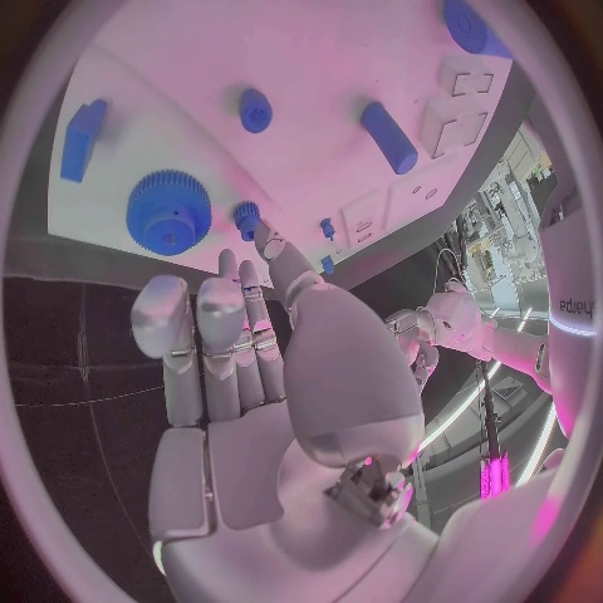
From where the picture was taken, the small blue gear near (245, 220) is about 12.4 cm away.
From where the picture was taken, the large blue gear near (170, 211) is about 8.0 cm away.
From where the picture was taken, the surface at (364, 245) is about 30.7 cm away.
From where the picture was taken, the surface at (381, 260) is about 47.4 cm away.
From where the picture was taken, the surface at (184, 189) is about 7.9 cm away.
